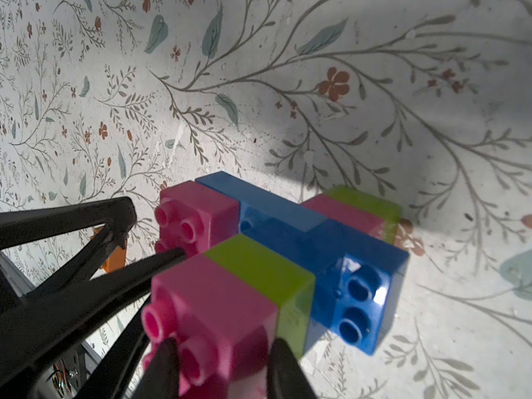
### What movement along the gripper's own three axes takes its tips to the pink brick @ (219, 312), in cm?
0.3 left, then 1.6 up, then 0.0 forward

